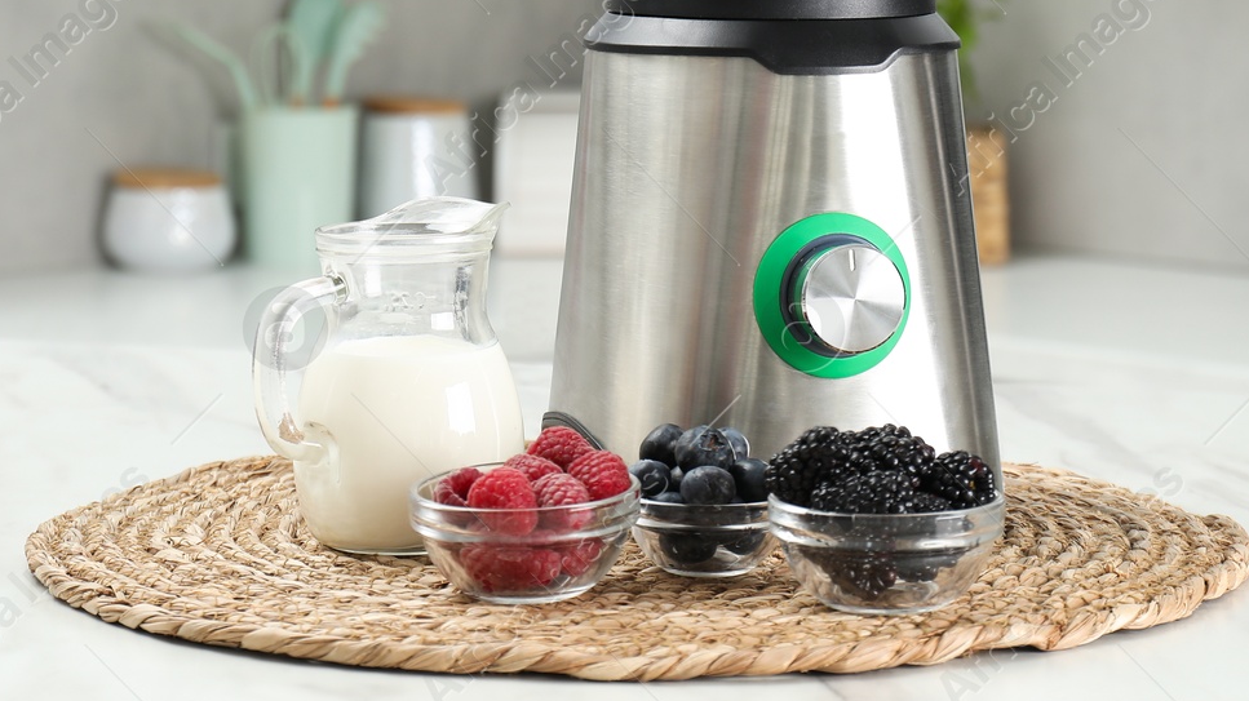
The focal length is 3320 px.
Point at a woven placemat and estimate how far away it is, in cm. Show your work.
Position in the image: (638, 606)
Opposite edges: (35, 573), (1243, 581)
Size in the image = sqrt((1243 - 35)^2 + (581 - 573)^2) = 1208 px
True size: about 40.5 cm
Distance from the camera = focal length * true size / size in the image = 3320 * 40.5 / 1208 = 111.3 cm
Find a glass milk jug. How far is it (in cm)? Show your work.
Position in the image: (385, 371)
Opposite edges: (339, 549), (430, 198)
Size in the image = sqrt((430 - 339)^2 + (549 - 198)^2) = 363 px
True size: about 12.7 cm
Distance from the camera = focal length * true size / size in the image = 3320 * 12.7 / 363 = 116.2 cm
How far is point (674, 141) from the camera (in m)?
1.162
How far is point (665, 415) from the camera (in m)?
1.159
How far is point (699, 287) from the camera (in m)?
1.153
